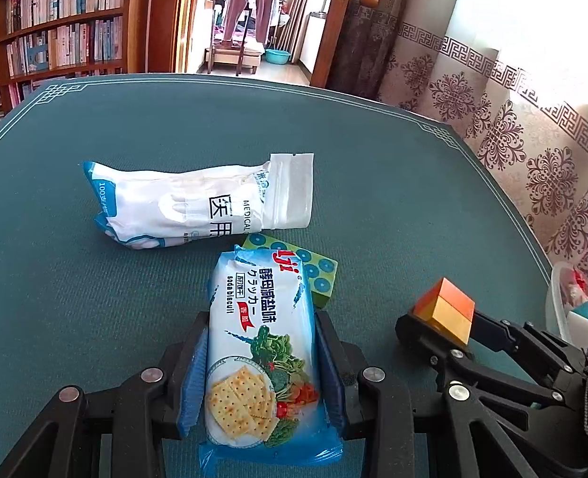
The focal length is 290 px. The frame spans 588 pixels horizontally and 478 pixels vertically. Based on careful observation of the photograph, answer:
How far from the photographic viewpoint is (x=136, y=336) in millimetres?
134

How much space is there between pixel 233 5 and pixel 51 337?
9.187ft

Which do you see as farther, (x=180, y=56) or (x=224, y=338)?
(x=180, y=56)

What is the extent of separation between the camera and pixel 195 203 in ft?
0.495

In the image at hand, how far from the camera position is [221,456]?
3.11 inches

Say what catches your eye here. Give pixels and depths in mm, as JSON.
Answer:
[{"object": "blue-and-white soda cracker packet", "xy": [258, 350], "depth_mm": 97}, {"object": "teal table mat", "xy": [50, 289], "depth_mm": 132}, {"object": "bricks", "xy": [445, 309], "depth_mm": 155}]

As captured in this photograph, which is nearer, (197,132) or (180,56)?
(197,132)

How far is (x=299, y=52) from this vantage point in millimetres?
3538

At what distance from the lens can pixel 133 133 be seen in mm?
251

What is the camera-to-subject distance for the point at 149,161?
22.9 cm

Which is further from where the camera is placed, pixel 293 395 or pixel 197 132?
pixel 197 132

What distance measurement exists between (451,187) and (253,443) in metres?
0.358

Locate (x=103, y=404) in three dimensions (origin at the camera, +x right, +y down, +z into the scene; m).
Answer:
(-0.054, 0.048, 0.061)

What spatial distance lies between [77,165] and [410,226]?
311 millimetres

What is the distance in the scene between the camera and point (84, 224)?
0.170 meters

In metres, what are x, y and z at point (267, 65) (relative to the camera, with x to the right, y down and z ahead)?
(-0.297, -2.220, 3.250)

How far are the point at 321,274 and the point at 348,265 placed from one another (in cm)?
3.8

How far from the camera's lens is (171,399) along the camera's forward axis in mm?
67
